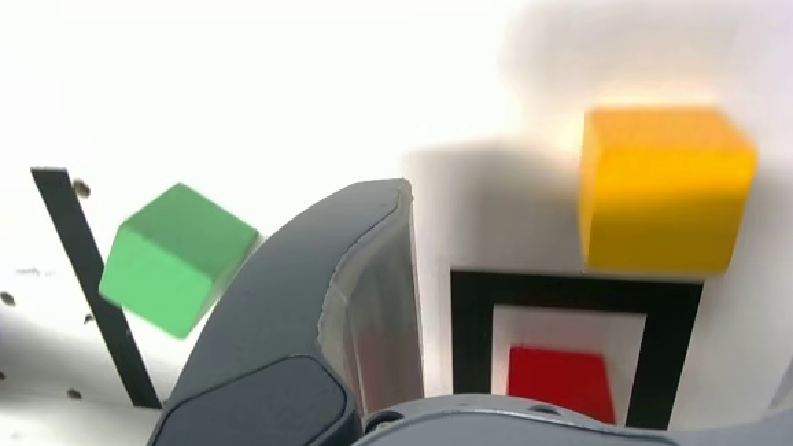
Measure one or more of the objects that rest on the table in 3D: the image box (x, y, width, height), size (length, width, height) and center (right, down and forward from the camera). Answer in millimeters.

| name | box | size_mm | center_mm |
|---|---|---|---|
| yellow cube | [579, 107, 177, 169] | [42, 42, 40] | [80, -13, 168] |
| green cube | [99, 184, 159, 154] | [43, 39, 41] | [-87, 14, 223] |

